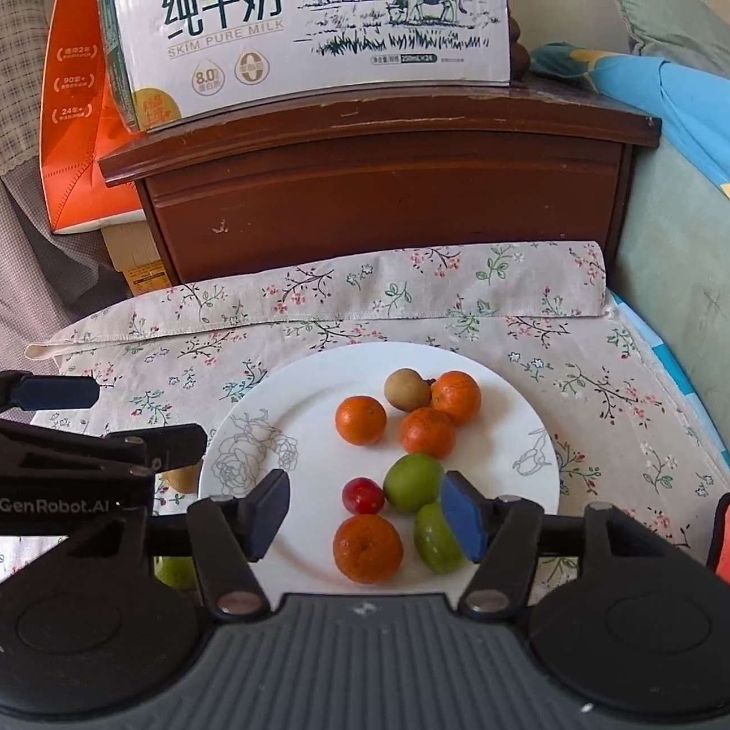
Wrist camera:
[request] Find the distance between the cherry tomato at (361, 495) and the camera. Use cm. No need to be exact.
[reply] 21
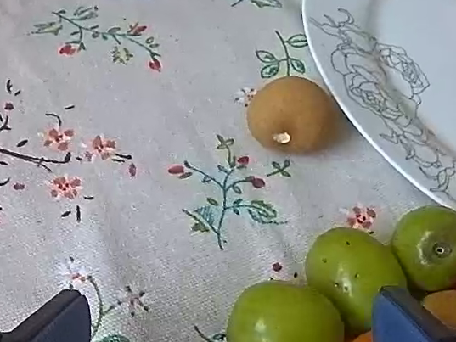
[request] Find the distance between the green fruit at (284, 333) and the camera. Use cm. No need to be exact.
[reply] 17
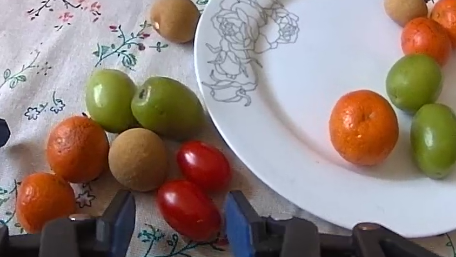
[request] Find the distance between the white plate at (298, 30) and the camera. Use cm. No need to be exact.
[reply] 23
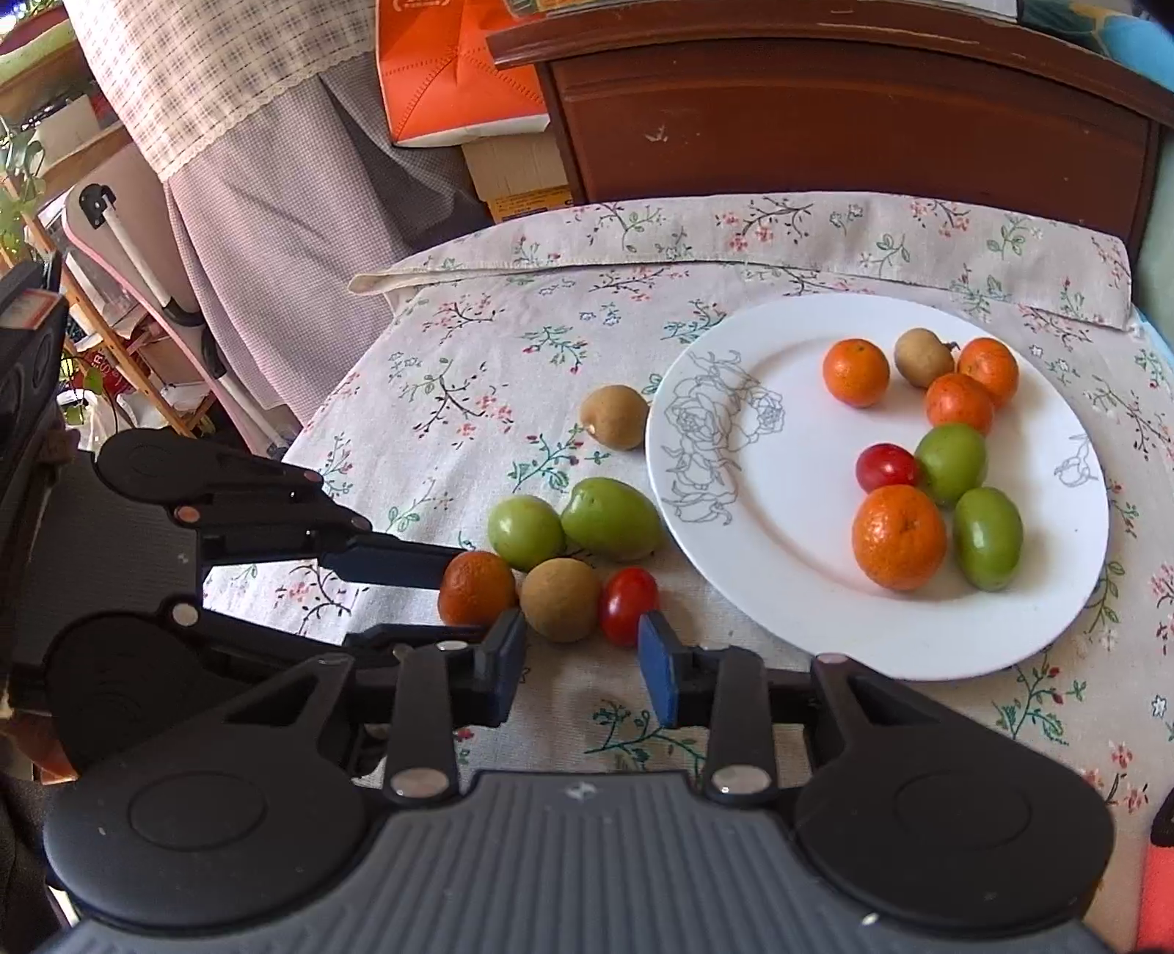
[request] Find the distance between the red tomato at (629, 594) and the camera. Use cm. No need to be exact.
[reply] 17
